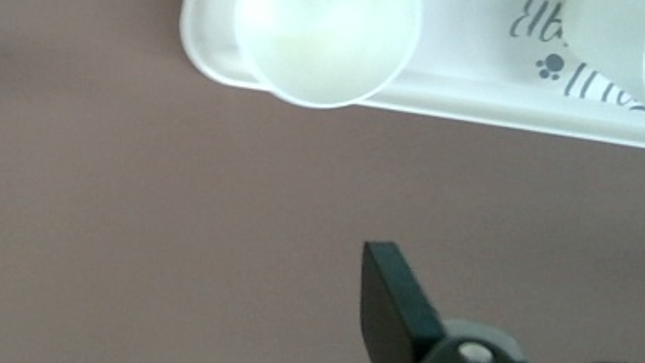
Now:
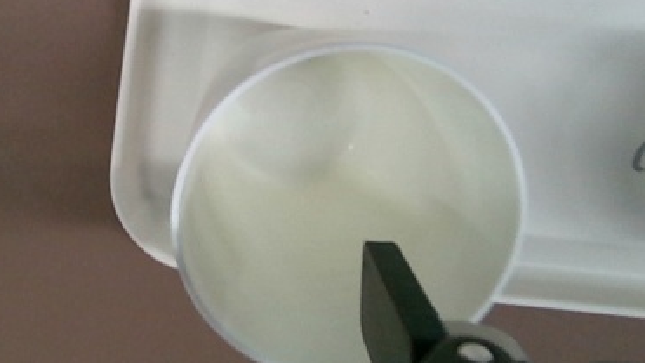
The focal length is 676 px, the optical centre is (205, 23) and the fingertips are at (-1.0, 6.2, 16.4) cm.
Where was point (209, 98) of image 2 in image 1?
out of view
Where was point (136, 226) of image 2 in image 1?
[196, 56]
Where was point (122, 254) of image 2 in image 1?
[186, 78]
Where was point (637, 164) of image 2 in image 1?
[513, 32]
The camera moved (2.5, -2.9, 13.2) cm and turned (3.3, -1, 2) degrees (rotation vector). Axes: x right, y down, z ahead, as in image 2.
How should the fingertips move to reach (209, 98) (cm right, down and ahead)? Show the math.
Match in image 1: out of view, so can't triangulate
Depth by eye ≈ 20.6 cm
Right of the camera = (x - centre x) * depth / focal length = (209 - 205) * 20.6 / 676 = 0.1 cm
Down from the camera = (y - centre y) * depth / focal length = (98 - 23) * 20.6 / 676 = 2.3 cm
Offset = (right, down, depth) - fingertips = (0.1, 2.3, 20.6) - (-1.0, 6.2, 16.4) = (1.1, -3.9, 4.2) cm
If I closed now, would that point be between the fingertips? no
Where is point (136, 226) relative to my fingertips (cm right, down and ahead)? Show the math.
Match in image 1: (196, 56)
Lens distortion: small
Without the rotation = (196, 56) rotated by (-3.3, 1, -2) degrees = (210, 95)
Disparity in y = 95 - 226 = -131 px
Pixels from centre = 95 - 23 = 72 px
Depth = (focal length * move down - pixels from centre * move ahead) / disparity = (676 * (-2.9) - 72 * 13.2) / (-131) = (-1960.4 - 950.4) / (-131) = -2910.8 / (-131) = 22.2 cm
Right of the camera = (x - centre x) * depth / focal length = (136 - 205) * 22.2 / 676 = -2.3 cm
Down from the camera = (y - centre y) * depth / focal length = (226 - 23) * 22.2 / 676 = 6.7 cm
Offset = (right, down, depth) - fingertips = (-2.3, 6.7, 22.2) - (-1.0, 6.2, 16.4) = (-1.3, 0.5, 5.8) cm
If I closed now, would that point be between the fingertips? no
